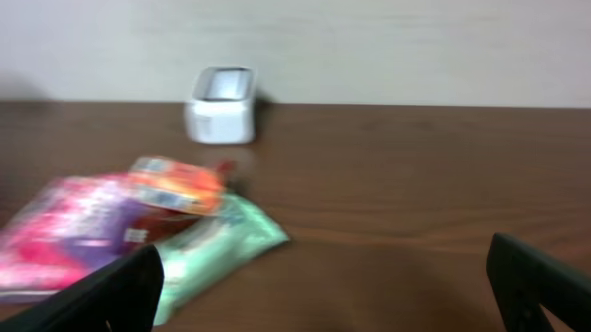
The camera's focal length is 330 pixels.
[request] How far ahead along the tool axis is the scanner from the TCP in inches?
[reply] 14.8 inches
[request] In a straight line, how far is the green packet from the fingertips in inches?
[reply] 7.9 inches
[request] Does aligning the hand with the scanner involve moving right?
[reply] No
